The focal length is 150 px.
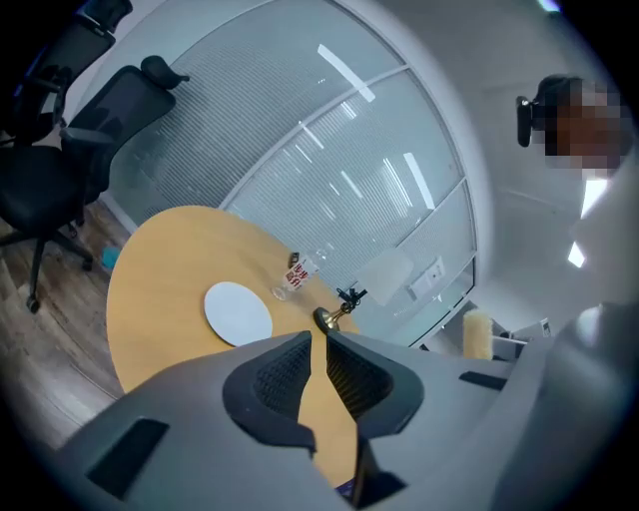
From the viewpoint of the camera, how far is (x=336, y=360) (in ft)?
0.30

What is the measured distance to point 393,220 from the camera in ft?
3.42

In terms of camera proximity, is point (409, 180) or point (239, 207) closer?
point (239, 207)

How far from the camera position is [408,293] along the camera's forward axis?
1402 millimetres

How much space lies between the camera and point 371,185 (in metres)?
0.92

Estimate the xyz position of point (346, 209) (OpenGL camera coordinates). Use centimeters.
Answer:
(18.6, 31.1, -94.9)

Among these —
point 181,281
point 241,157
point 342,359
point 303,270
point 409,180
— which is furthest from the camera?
point 409,180

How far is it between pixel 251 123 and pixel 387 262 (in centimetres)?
100.8

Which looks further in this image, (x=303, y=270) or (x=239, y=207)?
(x=239, y=207)

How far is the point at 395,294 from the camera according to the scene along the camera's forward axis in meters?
1.36

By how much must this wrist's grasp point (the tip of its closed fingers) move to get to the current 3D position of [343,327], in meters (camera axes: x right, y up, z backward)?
(0.112, -0.281, -0.553)

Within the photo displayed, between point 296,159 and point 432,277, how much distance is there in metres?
1.69

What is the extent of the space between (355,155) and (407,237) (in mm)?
749

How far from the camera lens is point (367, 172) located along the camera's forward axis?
878 mm

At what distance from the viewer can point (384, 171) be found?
0.89 meters

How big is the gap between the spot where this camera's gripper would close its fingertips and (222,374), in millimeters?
78

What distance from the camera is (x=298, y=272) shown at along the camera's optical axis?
0.42 meters

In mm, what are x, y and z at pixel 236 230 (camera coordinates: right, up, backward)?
(-332, 108, -562)

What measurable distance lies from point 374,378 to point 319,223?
93.3 centimetres

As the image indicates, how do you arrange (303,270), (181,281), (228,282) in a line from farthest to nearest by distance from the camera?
(303,270) > (228,282) > (181,281)

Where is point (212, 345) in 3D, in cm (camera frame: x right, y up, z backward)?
(-16.7, -14.1, -18.9)

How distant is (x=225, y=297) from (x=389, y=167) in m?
1.15

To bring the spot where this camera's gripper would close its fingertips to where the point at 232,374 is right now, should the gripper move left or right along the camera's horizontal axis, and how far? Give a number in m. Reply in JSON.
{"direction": "left", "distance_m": 0.046}

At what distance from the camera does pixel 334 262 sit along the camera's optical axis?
108.2 centimetres

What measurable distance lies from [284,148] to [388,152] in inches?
26.94

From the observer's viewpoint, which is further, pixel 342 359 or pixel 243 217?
pixel 243 217

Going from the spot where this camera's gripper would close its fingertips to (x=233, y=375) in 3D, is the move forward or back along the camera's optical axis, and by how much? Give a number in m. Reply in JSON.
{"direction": "back", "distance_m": 0.059}
